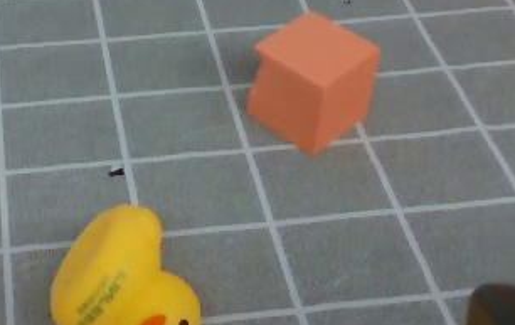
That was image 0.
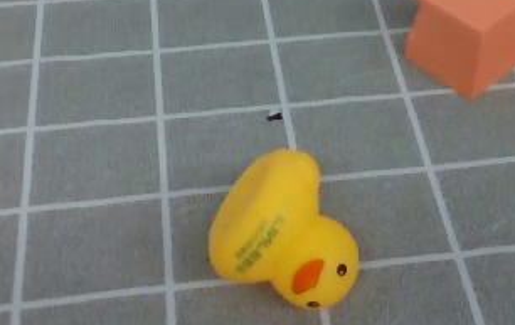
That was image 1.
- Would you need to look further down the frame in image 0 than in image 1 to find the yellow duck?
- yes
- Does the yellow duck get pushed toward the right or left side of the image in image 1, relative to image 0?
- right
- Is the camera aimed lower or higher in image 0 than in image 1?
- higher
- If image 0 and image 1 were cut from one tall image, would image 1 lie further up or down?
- down
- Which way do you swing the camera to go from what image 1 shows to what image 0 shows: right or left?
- right
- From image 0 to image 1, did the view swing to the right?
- no
